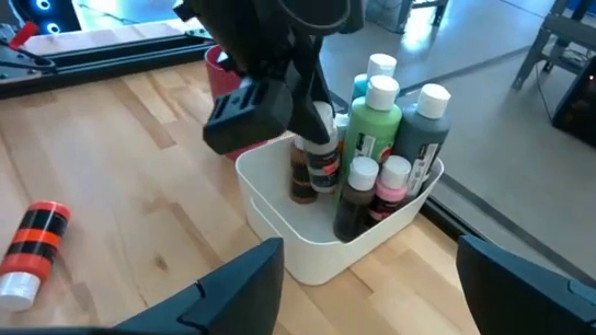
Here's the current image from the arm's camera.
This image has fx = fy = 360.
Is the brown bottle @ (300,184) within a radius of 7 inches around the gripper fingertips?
No.
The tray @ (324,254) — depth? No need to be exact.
The depth of the tray @ (324,254) is 12 inches.
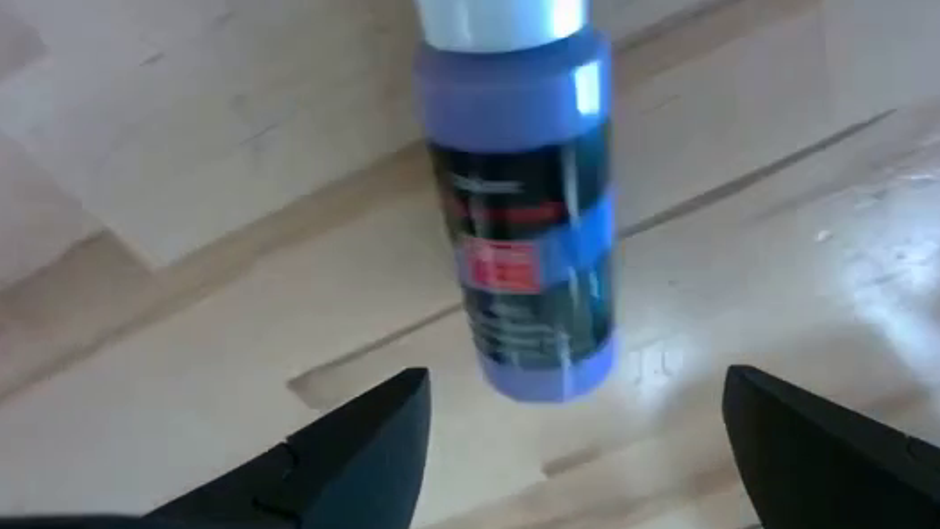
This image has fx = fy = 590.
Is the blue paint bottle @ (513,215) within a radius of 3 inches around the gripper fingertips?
Yes.
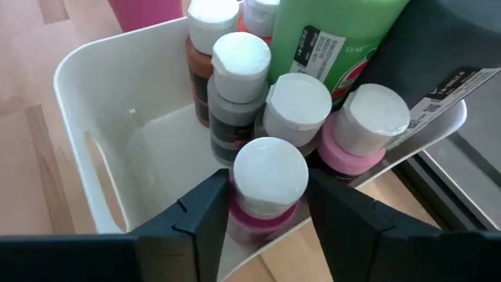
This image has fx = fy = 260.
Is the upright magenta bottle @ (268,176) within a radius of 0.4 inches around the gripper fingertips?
No.
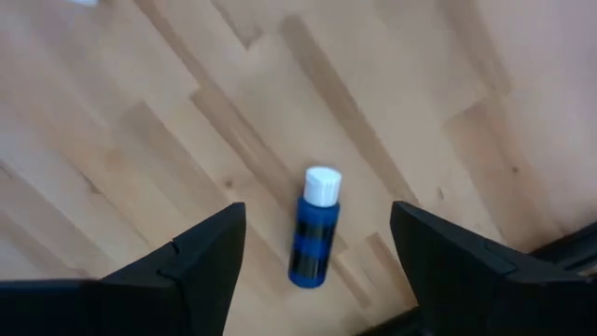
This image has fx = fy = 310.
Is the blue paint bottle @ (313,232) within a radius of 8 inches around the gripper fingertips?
Yes.
